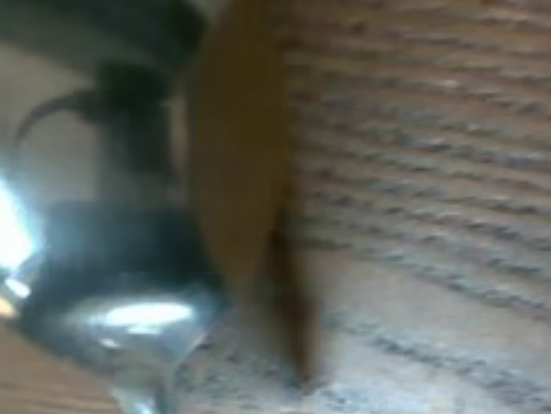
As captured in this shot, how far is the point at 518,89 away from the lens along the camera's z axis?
0.335ft

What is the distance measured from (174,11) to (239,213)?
0.023 m

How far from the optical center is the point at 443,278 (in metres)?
0.109

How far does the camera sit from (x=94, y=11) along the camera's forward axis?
0.079 m

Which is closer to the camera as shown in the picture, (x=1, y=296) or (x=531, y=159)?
(x=1, y=296)

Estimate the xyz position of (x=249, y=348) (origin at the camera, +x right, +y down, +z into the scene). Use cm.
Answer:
(-0.4, 1.8, 10.8)

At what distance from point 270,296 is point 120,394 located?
0.077 feet

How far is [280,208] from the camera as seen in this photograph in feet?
0.338

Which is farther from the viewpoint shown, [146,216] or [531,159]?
[531,159]

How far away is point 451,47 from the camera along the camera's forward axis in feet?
0.326

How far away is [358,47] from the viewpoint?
3.86 inches

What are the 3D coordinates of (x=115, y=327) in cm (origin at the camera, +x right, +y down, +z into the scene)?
(-1.7, 1.2, 8.6)

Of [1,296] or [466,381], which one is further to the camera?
[466,381]

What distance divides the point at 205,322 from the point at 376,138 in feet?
0.100

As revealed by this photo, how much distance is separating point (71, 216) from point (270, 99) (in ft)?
0.090

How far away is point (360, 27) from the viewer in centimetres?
9.7

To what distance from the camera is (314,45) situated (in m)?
0.097

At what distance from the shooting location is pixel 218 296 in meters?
0.090

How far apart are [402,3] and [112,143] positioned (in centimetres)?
3.8

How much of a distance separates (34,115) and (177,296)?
23 millimetres

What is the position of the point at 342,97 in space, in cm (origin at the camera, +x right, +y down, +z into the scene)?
(0.7, -1.3, 10.0)
